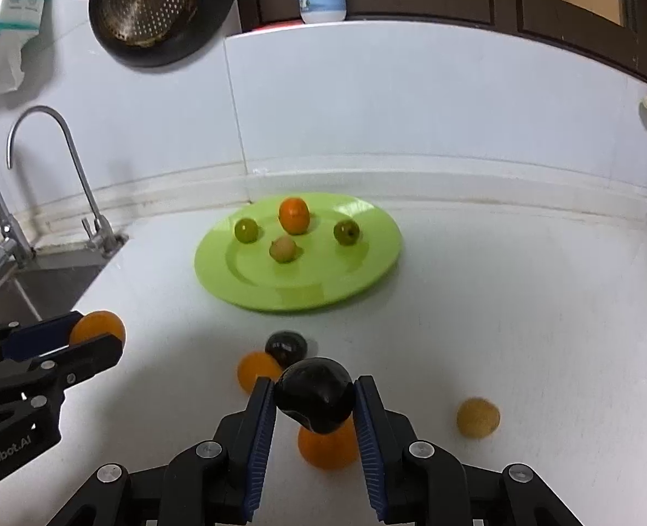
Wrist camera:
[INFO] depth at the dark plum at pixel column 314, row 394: 10.7 centimetres.
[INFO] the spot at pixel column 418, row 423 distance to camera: 19.9 centimetres.
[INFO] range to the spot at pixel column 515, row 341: 24.5 centimetres.
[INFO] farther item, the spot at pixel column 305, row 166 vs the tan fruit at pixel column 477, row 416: The spot at pixel column 305, row 166.
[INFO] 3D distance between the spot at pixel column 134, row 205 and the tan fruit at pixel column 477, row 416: 55.8 centimetres.
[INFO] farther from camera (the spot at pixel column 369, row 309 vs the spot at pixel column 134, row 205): The spot at pixel column 134, row 205.
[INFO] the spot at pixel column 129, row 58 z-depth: 34.5 centimetres.
